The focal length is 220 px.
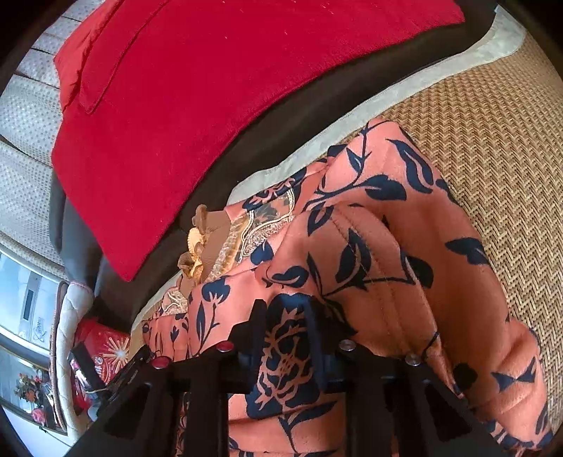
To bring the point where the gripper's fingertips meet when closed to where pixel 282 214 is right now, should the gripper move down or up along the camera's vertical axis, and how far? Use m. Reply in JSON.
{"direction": "up", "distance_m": 0.065}

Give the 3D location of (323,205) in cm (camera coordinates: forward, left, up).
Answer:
(15.2, -2.7, 3.0)

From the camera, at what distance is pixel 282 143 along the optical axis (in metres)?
0.278

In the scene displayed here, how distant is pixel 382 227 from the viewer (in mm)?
100

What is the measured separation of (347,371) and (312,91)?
0.985 feet

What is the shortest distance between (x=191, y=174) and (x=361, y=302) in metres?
0.320

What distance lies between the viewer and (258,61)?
0.215 meters

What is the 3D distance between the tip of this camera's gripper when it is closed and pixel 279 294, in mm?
9

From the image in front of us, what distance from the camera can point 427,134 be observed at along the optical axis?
0.437ft

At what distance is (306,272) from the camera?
120 millimetres

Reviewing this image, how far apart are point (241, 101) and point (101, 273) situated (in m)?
0.641

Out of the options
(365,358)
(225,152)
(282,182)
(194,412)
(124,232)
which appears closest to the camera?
(194,412)

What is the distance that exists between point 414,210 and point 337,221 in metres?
0.043

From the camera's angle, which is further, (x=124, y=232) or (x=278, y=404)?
(x=124, y=232)

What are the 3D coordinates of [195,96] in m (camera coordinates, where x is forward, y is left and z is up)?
(0.248, 0.136, 0.227)

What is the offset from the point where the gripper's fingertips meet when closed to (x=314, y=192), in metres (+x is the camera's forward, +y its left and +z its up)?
(0.040, -0.022, 0.080)

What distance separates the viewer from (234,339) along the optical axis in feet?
0.290

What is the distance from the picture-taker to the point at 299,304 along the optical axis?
119 mm

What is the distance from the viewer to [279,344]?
121 mm

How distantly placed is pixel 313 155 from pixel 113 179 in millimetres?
408

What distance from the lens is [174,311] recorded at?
0.266 m

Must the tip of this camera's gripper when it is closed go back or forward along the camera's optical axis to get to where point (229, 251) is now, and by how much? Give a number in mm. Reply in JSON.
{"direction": "forward", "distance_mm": 73}

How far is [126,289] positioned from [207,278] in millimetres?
480

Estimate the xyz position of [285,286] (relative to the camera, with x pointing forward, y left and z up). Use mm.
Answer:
(130, 0, -24)

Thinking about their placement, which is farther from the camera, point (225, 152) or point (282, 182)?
point (225, 152)

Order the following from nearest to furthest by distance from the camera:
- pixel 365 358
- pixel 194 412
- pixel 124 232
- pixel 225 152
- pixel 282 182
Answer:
pixel 194 412 < pixel 365 358 < pixel 282 182 < pixel 225 152 < pixel 124 232
